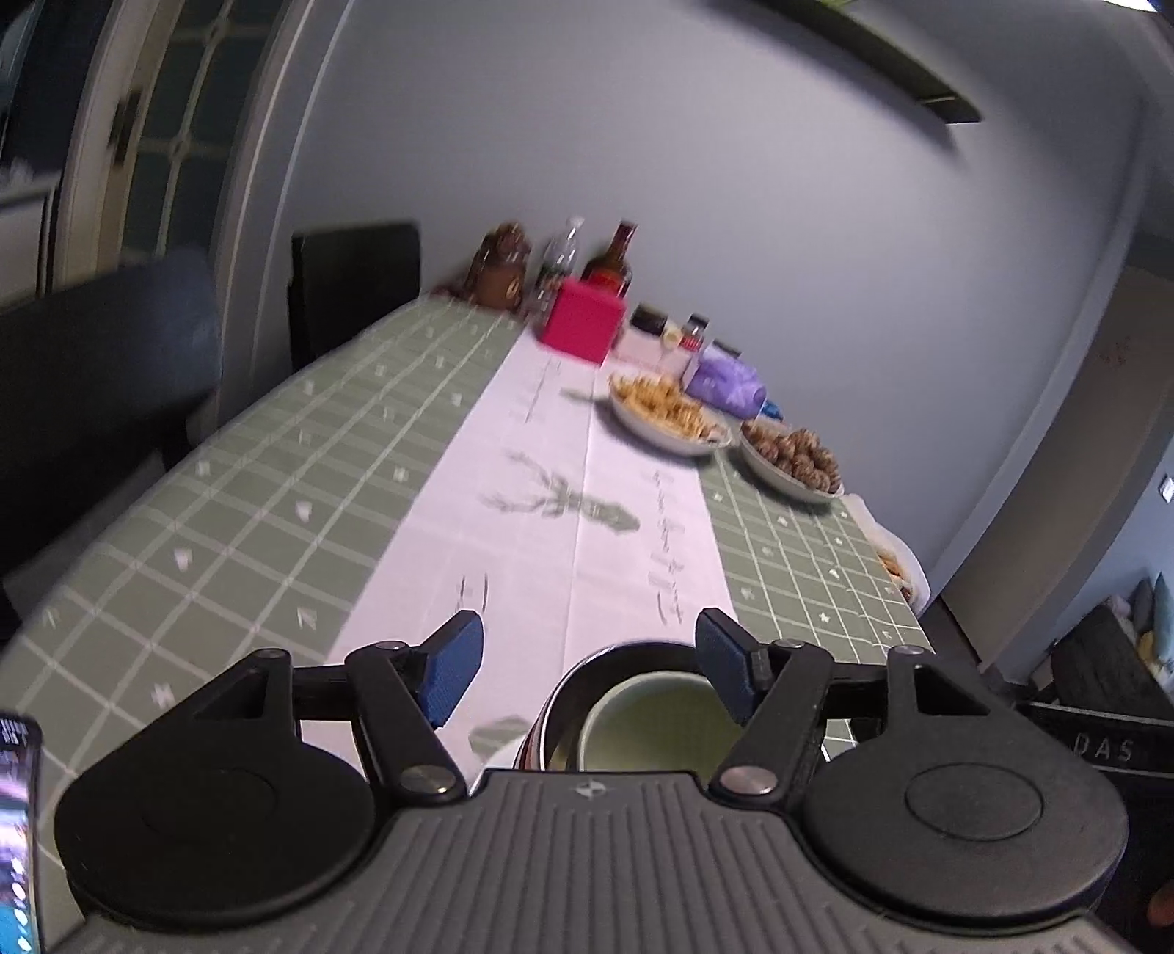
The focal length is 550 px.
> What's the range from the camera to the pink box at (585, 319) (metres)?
I'd estimate 0.924 metres.
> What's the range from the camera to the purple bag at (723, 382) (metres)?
I'd estimate 1.009 metres.
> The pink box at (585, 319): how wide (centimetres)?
That'd be about 12.2 centimetres.
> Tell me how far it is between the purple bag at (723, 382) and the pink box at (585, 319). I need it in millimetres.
About 293 millimetres apart.
